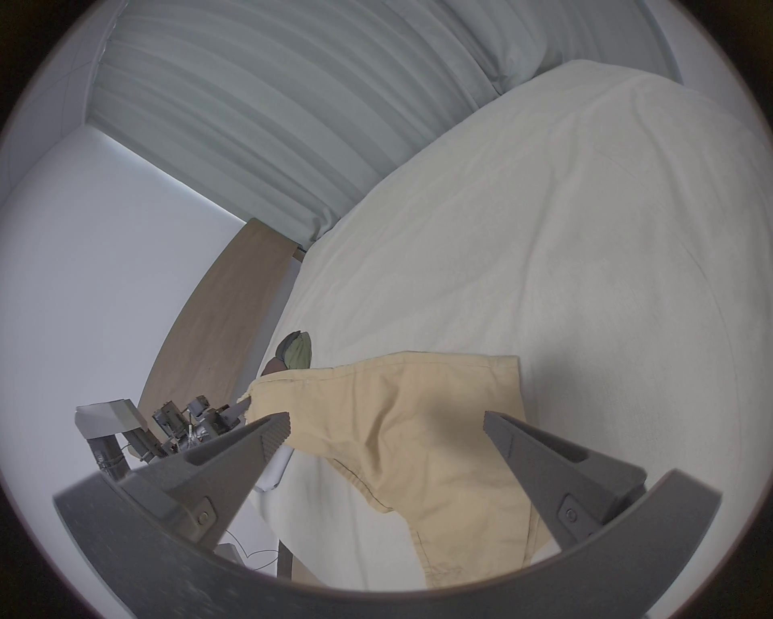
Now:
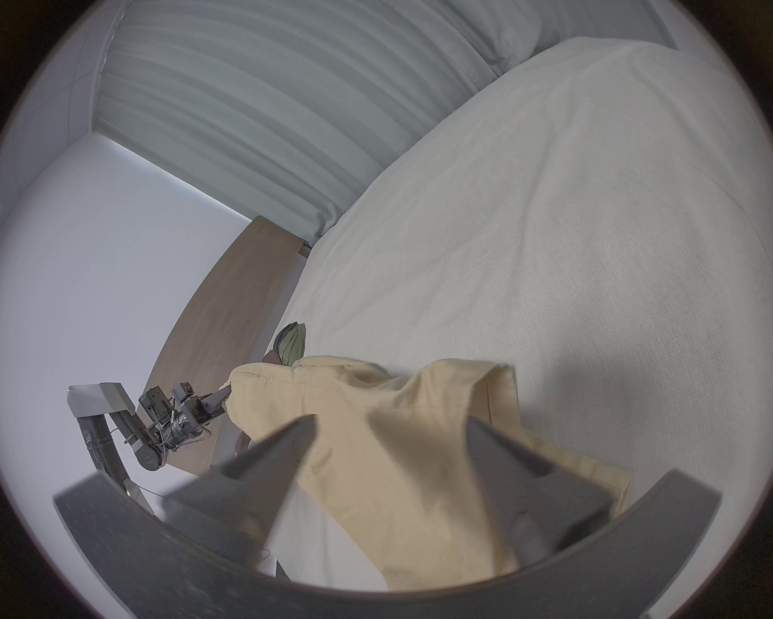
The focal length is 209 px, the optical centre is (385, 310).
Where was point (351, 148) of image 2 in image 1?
[350, 156]
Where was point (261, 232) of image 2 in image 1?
[256, 235]
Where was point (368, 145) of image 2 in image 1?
[367, 154]
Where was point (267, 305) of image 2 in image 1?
[262, 310]
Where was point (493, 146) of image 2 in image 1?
[498, 181]
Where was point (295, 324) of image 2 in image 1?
[298, 333]
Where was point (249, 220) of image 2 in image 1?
[243, 222]
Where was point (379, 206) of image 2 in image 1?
[381, 220]
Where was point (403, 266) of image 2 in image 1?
[415, 291]
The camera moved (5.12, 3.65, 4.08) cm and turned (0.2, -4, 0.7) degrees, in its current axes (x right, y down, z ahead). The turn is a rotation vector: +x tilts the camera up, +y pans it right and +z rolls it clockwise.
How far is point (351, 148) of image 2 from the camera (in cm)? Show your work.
In image 1: (350, 156)
Lens distortion: too large to triangulate
Depth by eye ≈ 91.1 cm
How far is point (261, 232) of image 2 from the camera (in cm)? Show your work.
In image 1: (256, 235)
Lens distortion: too large to triangulate
Depth by eye ≈ 121.4 cm
